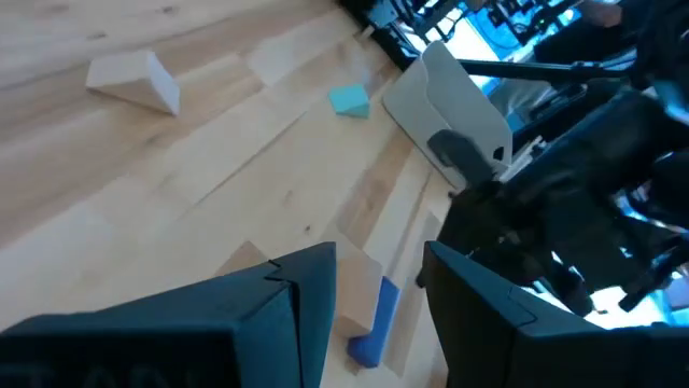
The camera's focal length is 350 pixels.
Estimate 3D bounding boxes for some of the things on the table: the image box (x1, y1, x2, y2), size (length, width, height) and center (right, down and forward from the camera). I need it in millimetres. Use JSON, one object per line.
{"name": "wooden block", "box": [86, 51, 180, 115], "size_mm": [57, 28, 27], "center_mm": [-144, -80, 246]}
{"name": "blue block", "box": [348, 277, 400, 368], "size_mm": [76, 25, 16], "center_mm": [26, 108, 295]}

